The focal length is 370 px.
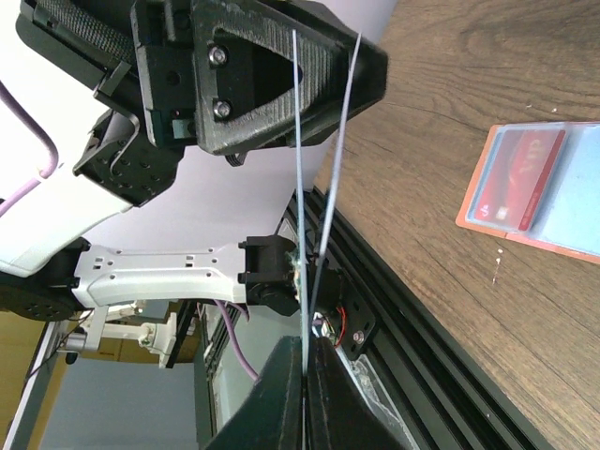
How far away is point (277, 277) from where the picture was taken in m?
0.438

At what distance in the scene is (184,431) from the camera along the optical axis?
314.9 centimetres

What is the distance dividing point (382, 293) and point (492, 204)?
0.175 m

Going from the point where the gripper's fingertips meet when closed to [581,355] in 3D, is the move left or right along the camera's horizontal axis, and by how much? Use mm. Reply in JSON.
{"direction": "right", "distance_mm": 194}

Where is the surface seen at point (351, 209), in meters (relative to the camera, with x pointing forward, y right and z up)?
(0.561, 0.081, 0.024)

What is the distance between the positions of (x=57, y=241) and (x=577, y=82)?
0.480 metres

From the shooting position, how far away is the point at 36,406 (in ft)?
2.350

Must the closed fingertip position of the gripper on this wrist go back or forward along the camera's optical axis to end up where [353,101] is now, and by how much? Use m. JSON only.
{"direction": "forward", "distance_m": 0.027}

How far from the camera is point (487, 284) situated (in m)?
0.326

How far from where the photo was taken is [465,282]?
34.6 cm

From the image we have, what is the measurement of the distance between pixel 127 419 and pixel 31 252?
11.667 feet

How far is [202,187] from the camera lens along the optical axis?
0.721 metres

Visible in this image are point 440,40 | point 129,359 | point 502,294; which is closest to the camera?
point 502,294

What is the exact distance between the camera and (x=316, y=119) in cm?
13.7

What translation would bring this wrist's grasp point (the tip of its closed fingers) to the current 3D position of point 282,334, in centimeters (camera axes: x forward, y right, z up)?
(55.9, -2.9, -16.1)

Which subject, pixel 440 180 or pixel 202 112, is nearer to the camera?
pixel 202 112

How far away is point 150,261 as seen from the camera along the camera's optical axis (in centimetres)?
43.0

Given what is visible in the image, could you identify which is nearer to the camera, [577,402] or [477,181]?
[577,402]

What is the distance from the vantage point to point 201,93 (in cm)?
16.6

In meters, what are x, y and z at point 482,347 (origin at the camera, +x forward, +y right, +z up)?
(0.315, 0.160, -0.106)

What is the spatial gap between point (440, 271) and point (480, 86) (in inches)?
8.03

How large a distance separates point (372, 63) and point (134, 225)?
696 millimetres

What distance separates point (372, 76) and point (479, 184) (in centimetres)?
27.3

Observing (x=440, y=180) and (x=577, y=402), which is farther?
(x=440, y=180)

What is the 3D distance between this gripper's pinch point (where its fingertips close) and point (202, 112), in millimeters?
123

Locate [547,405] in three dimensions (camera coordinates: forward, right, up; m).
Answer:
(0.260, 0.179, -0.130)

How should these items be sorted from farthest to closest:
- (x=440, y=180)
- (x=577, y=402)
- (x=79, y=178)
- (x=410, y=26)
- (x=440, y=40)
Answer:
1. (x=410, y=26)
2. (x=440, y=40)
3. (x=440, y=180)
4. (x=79, y=178)
5. (x=577, y=402)
